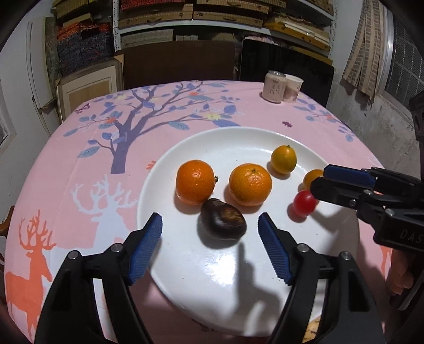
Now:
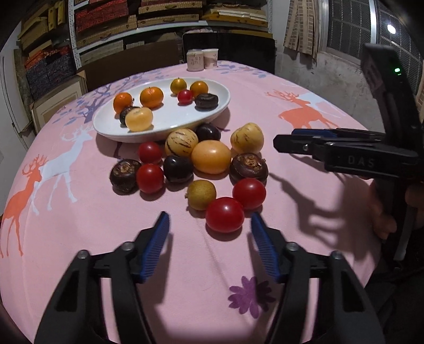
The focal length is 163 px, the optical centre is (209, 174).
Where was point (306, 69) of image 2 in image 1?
[359, 109]
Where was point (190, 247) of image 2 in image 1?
out of view
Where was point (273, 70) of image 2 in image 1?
[325, 100]
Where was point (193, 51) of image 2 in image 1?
[276, 75]
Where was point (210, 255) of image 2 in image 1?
out of view
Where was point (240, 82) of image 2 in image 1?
[335, 150]
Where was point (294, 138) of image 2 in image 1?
moved
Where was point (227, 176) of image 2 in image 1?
out of view
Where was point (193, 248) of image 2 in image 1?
out of view
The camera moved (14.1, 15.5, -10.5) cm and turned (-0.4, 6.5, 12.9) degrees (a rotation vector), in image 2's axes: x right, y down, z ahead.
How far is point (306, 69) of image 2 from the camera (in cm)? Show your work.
In image 1: (359, 109)
Lens distortion: too large to triangulate
Estimated depth ≈ 115.5 cm
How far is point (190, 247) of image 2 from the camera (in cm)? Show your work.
In image 1: out of view, so can't triangulate
Estimated depth ≈ 12.6 cm
